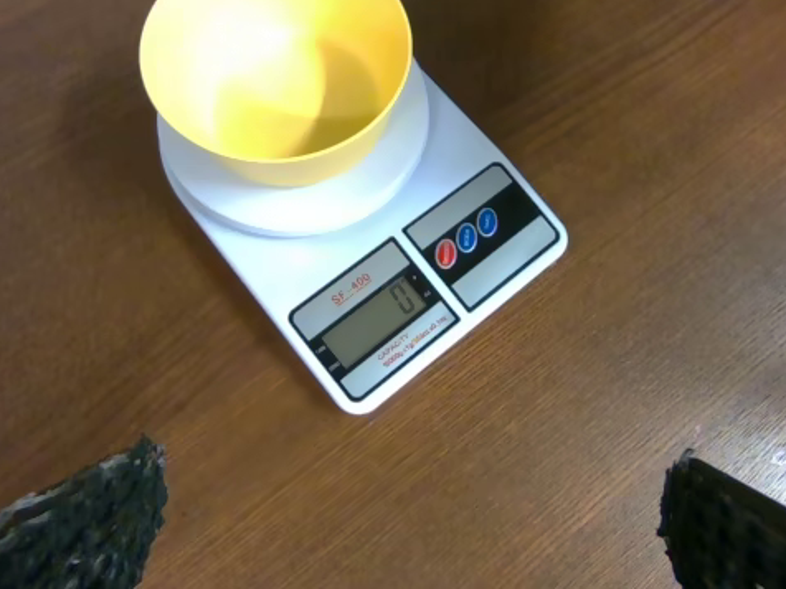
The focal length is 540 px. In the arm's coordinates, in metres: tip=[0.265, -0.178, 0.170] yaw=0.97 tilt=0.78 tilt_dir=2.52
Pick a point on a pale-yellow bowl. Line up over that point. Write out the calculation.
Pale-yellow bowl: at (276, 78)
Going straight down, the gripper lands at: (411, 477)
Offset right in the picture ≈ -0.073 m
Offset up in the picture ≈ 0.198 m
Picture right, in the arm's axes = (cos(yaw), sin(yaw)) = (cos(0.97), sin(0.97)) = (0.565, 0.825)
Picture up, in the arm's axes = (-sin(yaw), cos(yaw)) = (-0.825, 0.565)
Move = offset right × picture right + offset up × picture up = -0.073 × (0.565, 0.825) + 0.198 × (-0.825, 0.565) = (-0.205, 0.052) m
Target = tip + move = (0.265, -0.178) + (-0.205, 0.052) = (0.060, -0.126) m
Distance to move = √((-0.205)² + 0.052²) = 0.211 m
Lined up to begin with (within 0.02 m)? 0.211 ≥ 0.02, so no
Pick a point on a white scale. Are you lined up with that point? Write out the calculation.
White scale: at (390, 309)
Going straight down, the gripper lands at: (411, 477)
Offset right in the picture ≈ -0.011 m
Offset up in the picture ≈ 0.081 m
Picture right, in the arm's axes = (cos(yaw), sin(yaw)) = (cos(0.97), sin(0.97)) = (0.565, 0.825)
Picture up, in the arm's axes = (-sin(yaw), cos(yaw)) = (-0.825, 0.565)
Move = offset right × picture right + offset up × picture up = -0.011 × (0.565, 0.825) + 0.081 × (-0.825, 0.565) = (-0.073, 0.037) m
Target = tip + move = (0.265, -0.178) + (-0.073, 0.037) = (0.192, -0.141) m
Distance to move = √((-0.073)² + 0.037²) = 0.082 m
Lined up (within 0.02 m)? 0.082 ≥ 0.02, so no
